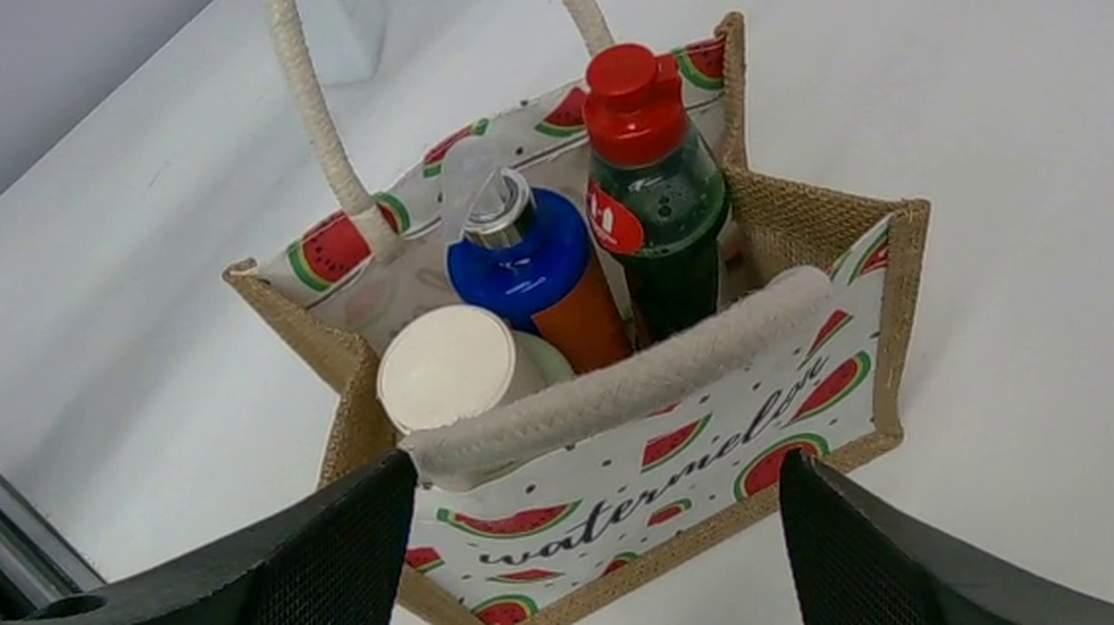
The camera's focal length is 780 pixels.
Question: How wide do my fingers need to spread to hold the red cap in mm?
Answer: About 29 millimeters

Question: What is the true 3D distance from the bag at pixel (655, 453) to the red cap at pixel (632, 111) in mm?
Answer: About 107 millimeters

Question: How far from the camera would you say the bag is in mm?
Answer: About 254 millimeters

